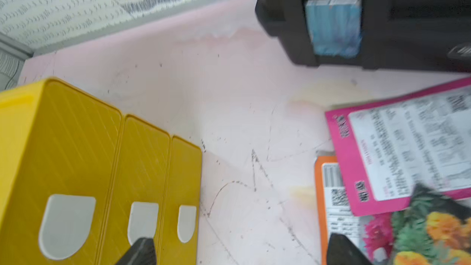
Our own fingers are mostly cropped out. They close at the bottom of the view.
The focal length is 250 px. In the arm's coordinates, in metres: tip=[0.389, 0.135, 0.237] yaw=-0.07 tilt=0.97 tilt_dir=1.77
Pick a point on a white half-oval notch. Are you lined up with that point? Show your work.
White half-oval notch: pixel (65, 225)
Spot straight below the gripper: (312, 243)
Offset right in the image ≈ -0.138 m
Offset up in the image ≈ 0.010 m
Image right, in the arm's axes = (cos(yaw), sin(yaw)) = (cos(-0.07), sin(-0.07)) = (0.998, -0.070)
Image up, in the arm's axes = (-sin(yaw), cos(yaw)) = (0.070, 0.998)
Move = offset right × image right + offset up × image up = -0.138 × (0.998, -0.070) + 0.010 × (0.070, 0.998) = (-0.137, 0.020) m
Goal = tip + move = (0.389, 0.135) + (-0.137, 0.020) = (0.252, 0.155) m
Distance to move = √((-0.137)² + 0.020²) = 0.138 m
Lined up (within 0.02 m)? 0.138 ≥ 0.02, so no
